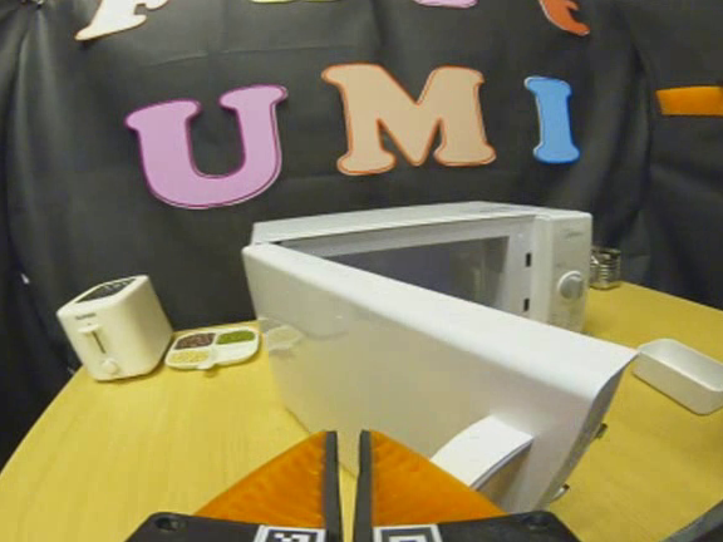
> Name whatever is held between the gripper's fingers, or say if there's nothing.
Nothing
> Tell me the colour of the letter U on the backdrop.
Pinkish purple
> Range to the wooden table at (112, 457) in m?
0.329 metres
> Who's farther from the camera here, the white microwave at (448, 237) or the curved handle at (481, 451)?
the white microwave
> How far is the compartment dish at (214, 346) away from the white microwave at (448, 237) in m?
0.422 metres
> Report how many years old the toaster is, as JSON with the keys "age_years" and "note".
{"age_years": null, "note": "The toaster's age can't be told from the photo."}
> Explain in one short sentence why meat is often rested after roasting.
Resting lets the juices settle back into the meat, so less is lost when it's cut.
